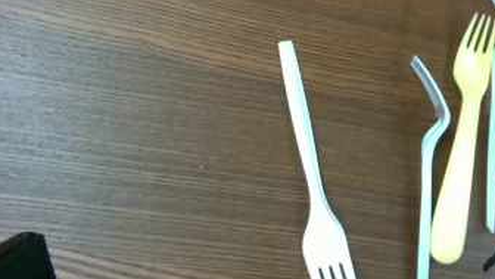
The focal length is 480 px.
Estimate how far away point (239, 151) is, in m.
0.288
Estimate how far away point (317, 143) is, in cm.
29.5
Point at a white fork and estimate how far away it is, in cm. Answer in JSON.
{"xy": [327, 256], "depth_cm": 27.8}
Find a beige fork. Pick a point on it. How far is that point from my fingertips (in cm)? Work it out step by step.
Where the fingertips would meet: pixel (275, 256), depth ~ 9.5 cm
Beige fork: pixel (475, 53), depth ~ 31.7 cm
Ahead = object depth - fingertip depth = 31.7 - 9.5 = 22.2 cm
Right of the fingertips ~ 13.0 cm
Down from the fingertips ~ -5.6 cm
Straight-line distance = sqrt(ahead**2 + right**2 + down**2) = sqrt(22.2**2 + 13.0**2 + (-5.6)**2) = 26.3 cm
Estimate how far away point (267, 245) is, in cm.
27.8
